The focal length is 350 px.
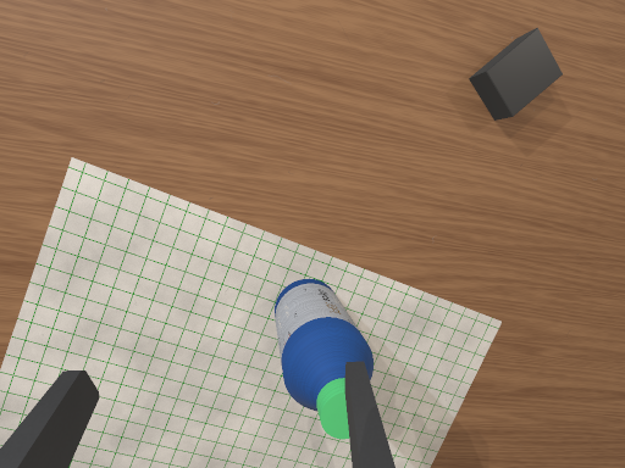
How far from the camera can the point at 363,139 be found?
0.330 meters

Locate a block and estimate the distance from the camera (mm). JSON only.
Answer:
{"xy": [516, 76], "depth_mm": 315}

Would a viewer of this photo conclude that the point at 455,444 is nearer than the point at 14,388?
No

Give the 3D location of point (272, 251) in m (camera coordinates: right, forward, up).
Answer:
(-0.038, 0.335, -0.017)

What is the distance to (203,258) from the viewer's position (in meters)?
0.326

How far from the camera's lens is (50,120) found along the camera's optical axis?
287mm

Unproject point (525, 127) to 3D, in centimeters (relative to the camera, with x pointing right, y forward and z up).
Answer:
(21.3, 35.4, 10.7)

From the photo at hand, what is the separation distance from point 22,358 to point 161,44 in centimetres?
30.0

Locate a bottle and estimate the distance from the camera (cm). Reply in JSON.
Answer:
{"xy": [319, 350], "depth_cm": 22.8}

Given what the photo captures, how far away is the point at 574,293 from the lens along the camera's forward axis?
15.70 inches

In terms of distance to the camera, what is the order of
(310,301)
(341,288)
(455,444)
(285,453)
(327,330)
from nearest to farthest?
1. (327,330)
2. (310,301)
3. (341,288)
4. (285,453)
5. (455,444)

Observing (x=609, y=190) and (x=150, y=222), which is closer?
(x=150, y=222)

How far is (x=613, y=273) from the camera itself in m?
0.403

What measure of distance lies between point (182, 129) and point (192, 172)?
0.037m

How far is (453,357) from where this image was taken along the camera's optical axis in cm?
38.8

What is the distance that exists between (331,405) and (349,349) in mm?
42

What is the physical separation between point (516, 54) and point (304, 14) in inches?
7.46

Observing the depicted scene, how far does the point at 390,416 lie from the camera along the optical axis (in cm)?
38.8

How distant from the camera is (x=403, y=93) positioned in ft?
1.079
